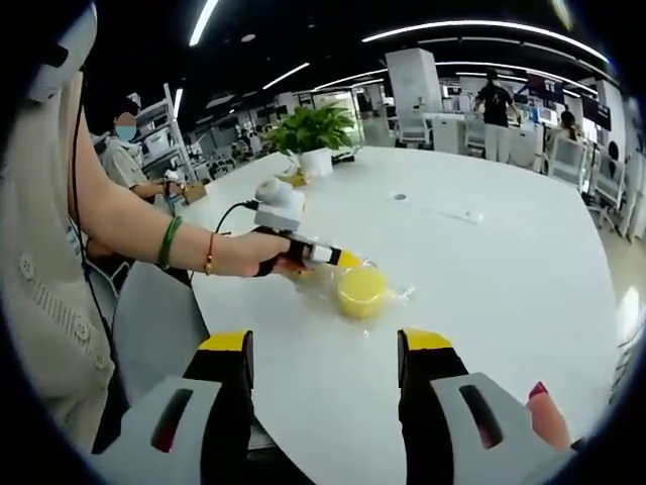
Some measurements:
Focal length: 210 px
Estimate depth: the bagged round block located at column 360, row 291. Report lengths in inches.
12.3 in from the camera.
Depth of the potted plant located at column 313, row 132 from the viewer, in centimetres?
Approximately 78.9 cm.
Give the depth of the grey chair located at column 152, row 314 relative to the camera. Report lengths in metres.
0.289 m from the camera.
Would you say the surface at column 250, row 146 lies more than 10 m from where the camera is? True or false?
False
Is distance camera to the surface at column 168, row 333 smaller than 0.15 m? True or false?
False
